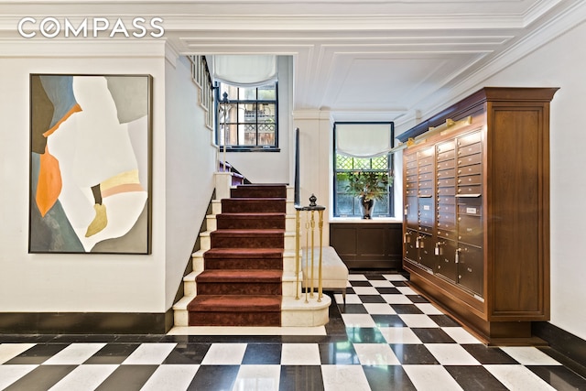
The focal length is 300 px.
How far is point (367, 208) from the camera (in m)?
5.246
